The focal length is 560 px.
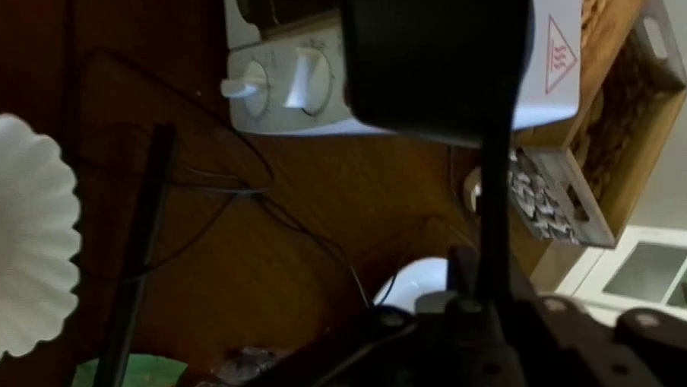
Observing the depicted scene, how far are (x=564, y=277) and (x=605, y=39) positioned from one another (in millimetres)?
1919

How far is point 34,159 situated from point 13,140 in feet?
0.051

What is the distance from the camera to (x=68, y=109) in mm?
408

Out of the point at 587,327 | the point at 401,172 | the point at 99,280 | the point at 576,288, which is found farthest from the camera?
the point at 576,288

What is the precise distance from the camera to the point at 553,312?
0.402ft

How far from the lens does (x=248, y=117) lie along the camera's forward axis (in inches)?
17.23

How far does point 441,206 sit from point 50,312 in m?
0.427

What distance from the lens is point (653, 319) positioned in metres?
0.115

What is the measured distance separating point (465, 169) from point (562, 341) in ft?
1.916

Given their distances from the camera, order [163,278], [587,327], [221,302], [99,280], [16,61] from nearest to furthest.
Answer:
[587,327] → [16,61] → [99,280] → [163,278] → [221,302]

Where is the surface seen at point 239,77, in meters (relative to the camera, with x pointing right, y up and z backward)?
(-0.080, 0.090, -0.444)

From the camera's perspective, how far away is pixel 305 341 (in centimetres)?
54.4

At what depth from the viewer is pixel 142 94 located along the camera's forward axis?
1.437ft

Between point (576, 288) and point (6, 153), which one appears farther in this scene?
point (576, 288)

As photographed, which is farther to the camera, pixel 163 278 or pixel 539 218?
pixel 539 218

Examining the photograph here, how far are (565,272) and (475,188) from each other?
1.962 m

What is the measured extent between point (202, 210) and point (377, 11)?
1.218 ft

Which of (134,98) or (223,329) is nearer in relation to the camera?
(134,98)

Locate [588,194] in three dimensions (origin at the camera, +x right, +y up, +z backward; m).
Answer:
(0.288, -0.001, -0.640)

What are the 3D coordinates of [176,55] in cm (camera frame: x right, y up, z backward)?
(-13.0, 10.8, -45.2)

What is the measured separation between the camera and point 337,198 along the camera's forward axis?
561 mm

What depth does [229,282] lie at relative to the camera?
49.1 cm

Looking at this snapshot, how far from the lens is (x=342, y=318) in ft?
1.874
